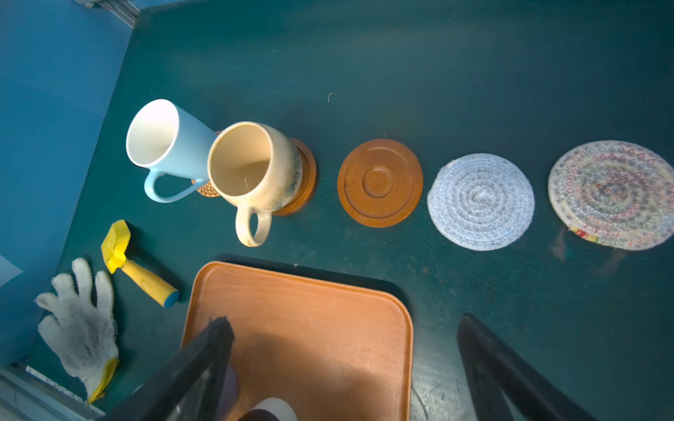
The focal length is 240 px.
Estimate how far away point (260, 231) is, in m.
0.294
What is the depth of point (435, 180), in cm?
29.2
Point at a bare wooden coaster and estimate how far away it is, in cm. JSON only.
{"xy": [379, 182], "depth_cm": 30.7}
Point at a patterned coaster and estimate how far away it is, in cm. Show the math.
Position in the image: (613, 195)
Opposite edges: (610, 140), (610, 246)
Span in pixels = 246 − 140 = 106 px
Physical span ≈ 10.5 cm
Depth = focal length × physical span / span in pixels = 240 × 10.5 / 106 = 23.8 cm
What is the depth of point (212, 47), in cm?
45.4
